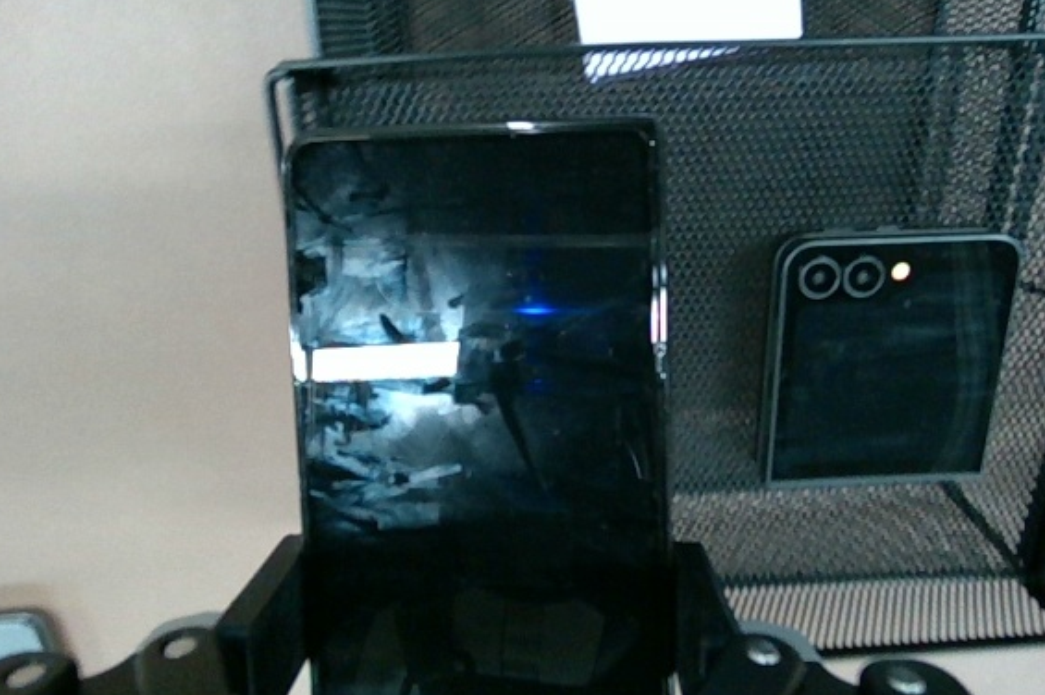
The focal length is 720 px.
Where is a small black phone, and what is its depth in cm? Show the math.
Position in the image: (892, 357)
Endpoints: (768, 357), (1001, 357)
Span in pixels = 1001 - 768 = 233 px
True span ≈ 7.3 cm
Distance = focal length × true span / span in pixels = 720 × 7.3 / 233 = 22.6 cm
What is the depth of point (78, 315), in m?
0.353
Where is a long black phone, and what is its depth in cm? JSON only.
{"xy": [478, 418], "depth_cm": 13.6}
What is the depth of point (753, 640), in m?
0.112
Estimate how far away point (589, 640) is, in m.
0.138
